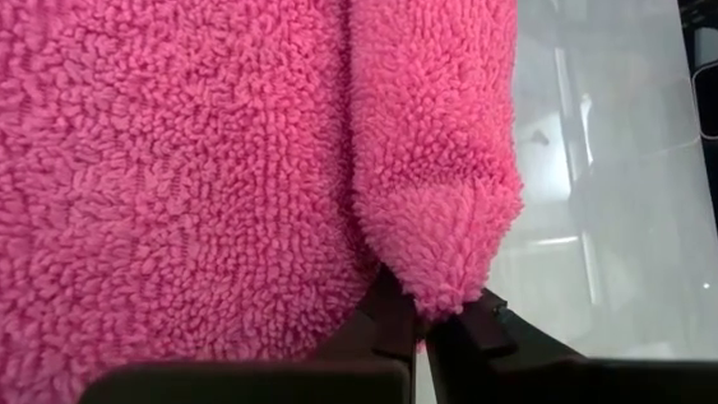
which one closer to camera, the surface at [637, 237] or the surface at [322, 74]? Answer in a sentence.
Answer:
Of the surface at [637, 237] and the surface at [322, 74], the one in front from the camera's view is the surface at [322, 74].
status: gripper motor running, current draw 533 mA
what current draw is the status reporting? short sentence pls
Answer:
The gripper motor is drawing 533 mA.
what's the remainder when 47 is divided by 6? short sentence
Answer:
The remainder is 5.
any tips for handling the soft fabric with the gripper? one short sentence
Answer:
Pinch a fold firmly and lift slowly so the loops don't snag.
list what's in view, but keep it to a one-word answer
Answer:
Towel
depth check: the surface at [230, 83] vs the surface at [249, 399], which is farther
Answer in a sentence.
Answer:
Measured from the camera, the farther of the surface at [230, 83] and the surface at [249, 399] is the surface at [230, 83].
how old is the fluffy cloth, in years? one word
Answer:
Unknown
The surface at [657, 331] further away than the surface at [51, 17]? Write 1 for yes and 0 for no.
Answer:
1
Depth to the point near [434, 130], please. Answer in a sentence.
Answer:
From the lens, the point near [434, 130] is about 9.6 centimetres away.
